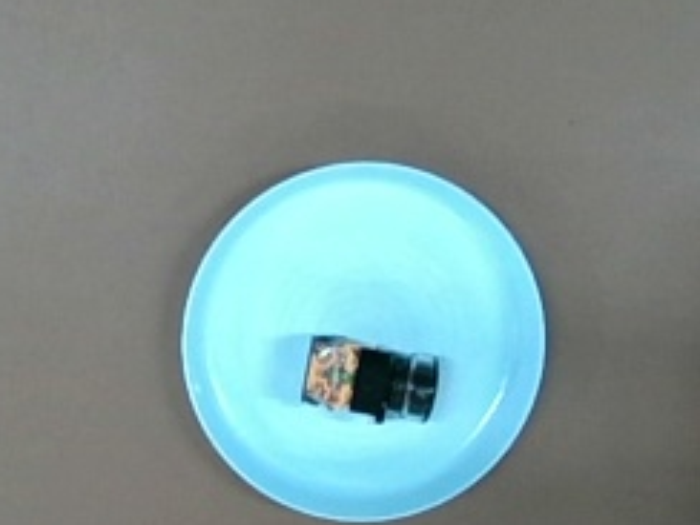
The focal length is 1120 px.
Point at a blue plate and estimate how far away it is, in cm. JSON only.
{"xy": [377, 253], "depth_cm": 58.0}
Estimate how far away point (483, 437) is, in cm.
58.3
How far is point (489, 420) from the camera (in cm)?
58.3
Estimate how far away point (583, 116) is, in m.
0.575
